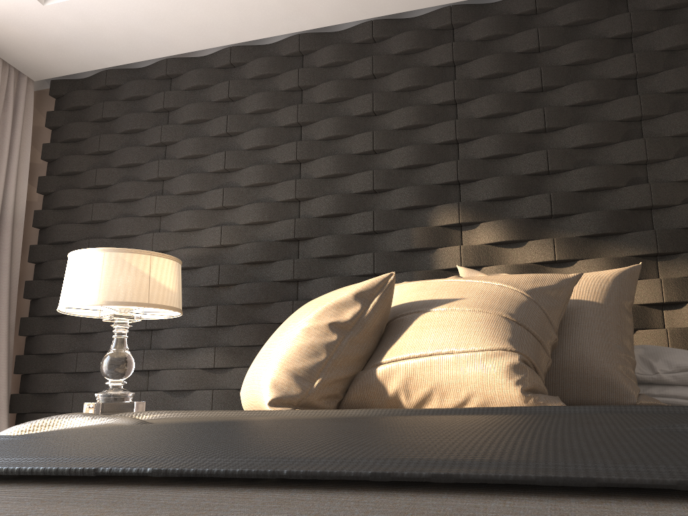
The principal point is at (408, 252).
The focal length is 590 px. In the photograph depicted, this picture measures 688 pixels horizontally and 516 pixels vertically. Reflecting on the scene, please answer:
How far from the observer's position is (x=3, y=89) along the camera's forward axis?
3.28 m

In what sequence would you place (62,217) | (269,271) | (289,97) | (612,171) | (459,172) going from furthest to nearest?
(62,217)
(289,97)
(269,271)
(459,172)
(612,171)

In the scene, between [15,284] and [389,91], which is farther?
[15,284]

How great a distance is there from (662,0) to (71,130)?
10.3 feet

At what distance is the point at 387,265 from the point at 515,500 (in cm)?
216

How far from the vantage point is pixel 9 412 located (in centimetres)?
305

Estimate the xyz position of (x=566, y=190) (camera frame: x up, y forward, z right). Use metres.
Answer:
(0.27, 2.55, 0.68)

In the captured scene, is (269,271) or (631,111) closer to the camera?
(631,111)

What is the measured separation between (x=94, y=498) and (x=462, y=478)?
0.38 meters

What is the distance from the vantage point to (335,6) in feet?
9.41

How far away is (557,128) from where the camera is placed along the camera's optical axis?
261 centimetres

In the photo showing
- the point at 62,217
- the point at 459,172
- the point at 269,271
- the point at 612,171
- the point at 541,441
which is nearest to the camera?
the point at 541,441

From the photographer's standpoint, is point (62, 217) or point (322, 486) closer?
point (322, 486)

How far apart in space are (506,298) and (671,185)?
4.08 ft

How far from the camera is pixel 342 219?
281cm

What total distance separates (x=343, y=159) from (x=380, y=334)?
4.67 feet

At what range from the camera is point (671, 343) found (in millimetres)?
2285

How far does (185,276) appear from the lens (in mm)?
2983

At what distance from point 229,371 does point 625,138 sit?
2.08 m

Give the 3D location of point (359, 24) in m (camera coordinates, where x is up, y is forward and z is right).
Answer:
(1.15, 2.99, -0.25)

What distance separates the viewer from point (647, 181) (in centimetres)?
248

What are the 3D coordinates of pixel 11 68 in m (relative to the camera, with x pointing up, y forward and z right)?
(1.04, 3.35, -2.25)

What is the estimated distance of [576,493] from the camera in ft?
1.77
